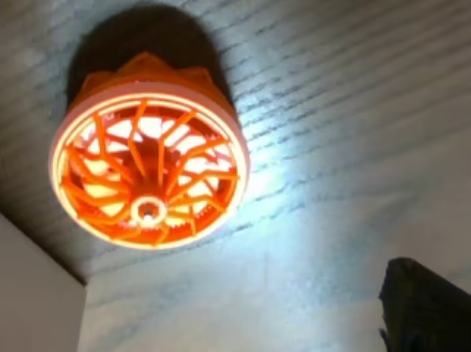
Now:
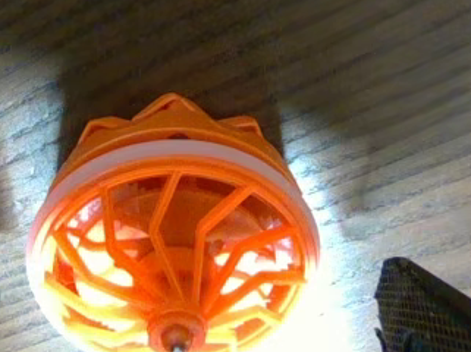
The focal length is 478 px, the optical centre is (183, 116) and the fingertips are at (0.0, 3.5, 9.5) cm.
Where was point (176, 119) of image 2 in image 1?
[146, 69]
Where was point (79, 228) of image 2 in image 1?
[83, 144]
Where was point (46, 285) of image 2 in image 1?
[62, 184]
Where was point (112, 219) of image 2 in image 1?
[104, 137]
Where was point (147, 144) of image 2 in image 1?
[125, 86]
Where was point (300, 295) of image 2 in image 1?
[238, 188]
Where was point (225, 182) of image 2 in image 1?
[177, 109]
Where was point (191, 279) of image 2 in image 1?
[157, 174]
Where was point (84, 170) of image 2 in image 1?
[84, 106]
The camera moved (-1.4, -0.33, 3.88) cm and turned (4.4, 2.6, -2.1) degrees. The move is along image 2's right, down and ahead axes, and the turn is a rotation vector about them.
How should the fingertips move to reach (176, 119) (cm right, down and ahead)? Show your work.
Same point in image 1: (146, 69)
Lens distortion: small
Without the rotation = (146, 69) rotated by (-4.4, -2.6, 2.1) degrees = (125, 104)
Disparity in x = 125 - 176 = -51 px
Pixels from centre = 125 - 183 = -58 px
Depth = (focal length * move right - pixels from centre * move ahead) / disparity = (478 * (-1.4) - (-58) * 3.88) / (-51) = (-669.2 - (-225.04)) / (-51) = -444.16 / (-51) = 8.7 cm
Right of the camera = (x - centre x) * depth / focal length = (176 - 183) * 8.7 / 478 = -0.1 cm
Down from the camera = (y - centre y) * depth / focal length = (119 - 116) * 8.7 / 478 = 0.1 cm
Offset = (right, down, depth) - fingertips = (-0.1, 0.1, 8.7) - (0.0, 3.5, 9.5) = (-0.1, -3.4, -0.8) cm
If I closed now, would that point be between the fingertips? no
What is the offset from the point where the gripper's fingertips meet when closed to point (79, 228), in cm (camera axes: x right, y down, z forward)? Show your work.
Same point in image 1: (83, 144)
Lens distortion: small
Without the rotation = (83, 144) rotated by (-4.4, -2.6, 2.1) degrees = (58, 177)
Disparity in y = 177 - 228 = -51 px
Pixels from centre = 177 - 116 = 61 px
Depth = (focal length * move down - pixels from centre * move ahead) / disparity = (478 * (-0.33) - 61 * 3.88) / (-51) = (-157.74 - 236.68) / (-51) = -394.42 / (-51) = 7.7 cm
Right of the camera = (x - centre x) * depth / focal length = (79 - 183) * 7.7 / 478 = -1.7 cm
Down from the camera = (y - centre y) * depth / focal length = (228 - 116) * 7.7 / 478 = 1.8 cm
Offset = (right, down, depth) - fingertips = (-1.7, 1.8, 7.7) - (0.0, 3.5, 9.5) = (-1.7, -1.7, -1.8) cm
If I closed now, would that point be between the fingertips? no
